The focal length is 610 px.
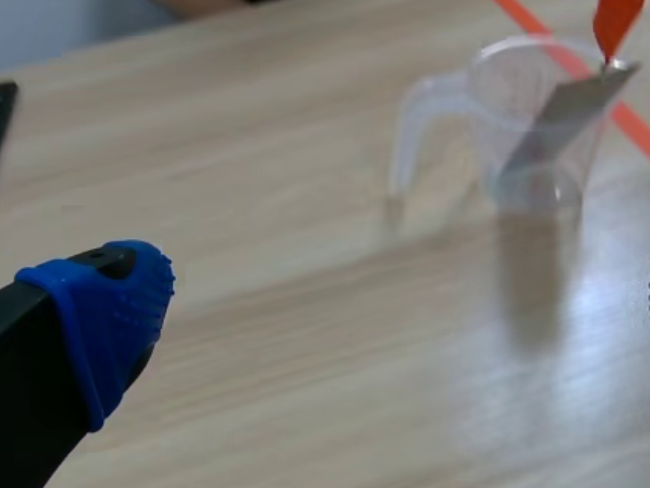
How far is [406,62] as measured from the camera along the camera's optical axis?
1.770ft

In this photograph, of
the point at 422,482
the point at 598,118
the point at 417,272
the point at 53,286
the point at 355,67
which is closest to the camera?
the point at 53,286

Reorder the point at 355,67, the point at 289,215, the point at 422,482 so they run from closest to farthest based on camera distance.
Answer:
the point at 422,482 < the point at 289,215 < the point at 355,67

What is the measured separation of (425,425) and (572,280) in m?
0.128

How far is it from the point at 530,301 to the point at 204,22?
1.543 feet

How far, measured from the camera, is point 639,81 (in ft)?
1.542

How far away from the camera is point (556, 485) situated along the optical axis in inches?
11.14

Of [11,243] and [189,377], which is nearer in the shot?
[189,377]

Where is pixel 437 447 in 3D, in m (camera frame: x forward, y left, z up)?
(0.306, -0.058, -0.103)

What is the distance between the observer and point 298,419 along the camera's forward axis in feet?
1.084

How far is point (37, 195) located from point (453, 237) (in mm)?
332

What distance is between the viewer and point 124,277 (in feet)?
0.316

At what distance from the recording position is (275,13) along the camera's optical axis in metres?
0.637

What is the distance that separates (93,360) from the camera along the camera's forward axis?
0.091 meters

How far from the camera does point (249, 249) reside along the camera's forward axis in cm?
42.1

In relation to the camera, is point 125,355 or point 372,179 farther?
point 372,179

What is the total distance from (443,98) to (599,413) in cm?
21.0

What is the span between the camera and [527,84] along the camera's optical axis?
15.55 inches

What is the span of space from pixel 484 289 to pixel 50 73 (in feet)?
1.636

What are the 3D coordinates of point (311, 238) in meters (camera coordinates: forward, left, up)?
(0.418, 0.009, 0.004)

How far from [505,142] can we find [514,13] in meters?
0.282

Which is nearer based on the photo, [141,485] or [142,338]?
[142,338]

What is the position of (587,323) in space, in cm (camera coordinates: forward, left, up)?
(33.6, -15.0, -4.5)
